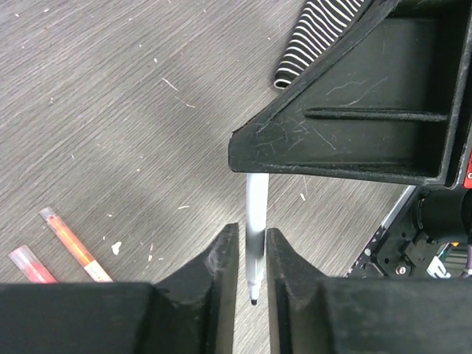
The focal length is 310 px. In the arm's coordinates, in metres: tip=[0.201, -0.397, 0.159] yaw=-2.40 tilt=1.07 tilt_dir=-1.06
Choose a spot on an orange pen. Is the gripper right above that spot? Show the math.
Orange pen: pixel (62, 231)
Going straight down, the gripper lands at: (249, 229)
Error right in the image: about -0.098 m
Error up in the image: about 0.000 m
Image right, in the arm's axes = (cos(yaw), sin(yaw)) = (cos(-2.40), sin(-2.40)) = (-0.737, -0.675)
Image up, in the arm's axes = (-sin(yaw), cos(yaw)) = (0.675, -0.737)
Move = error right * image right + error up * image up = -0.098 * (-0.737, -0.675) + 0.000 * (0.675, -0.737) = (0.072, 0.066) m
Goal = tip + move = (0.201, -0.397) + (0.072, 0.066) = (0.273, -0.331) m
Length of the move = sqrt(0.072^2 + 0.066^2) = 0.098 m
Lined up (within 0.02 m)? 0.098 >= 0.02, so no
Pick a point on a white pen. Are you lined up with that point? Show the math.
White pen: pixel (258, 182)
Going straight down, the gripper lands at: (249, 229)
Error right in the image: about -0.004 m
Error up in the image: about 0.020 m
Image right, in the arm's axes = (cos(yaw), sin(yaw)) = (cos(-2.40), sin(-2.40)) = (-0.737, -0.675)
Image up, in the arm's axes = (-sin(yaw), cos(yaw)) = (0.675, -0.737)
Move = error right * image right + error up * image up = -0.004 * (-0.737, -0.675) + 0.020 * (0.675, -0.737) = (0.016, -0.012) m
Goal = tip + move = (0.201, -0.397) + (0.016, -0.012) = (0.217, -0.409) m
Length of the move = sqrt(0.016^2 + (-0.012)^2) = 0.02000 m
Lined up (within 0.02 m)? 0.02000 >= 0.02, so no
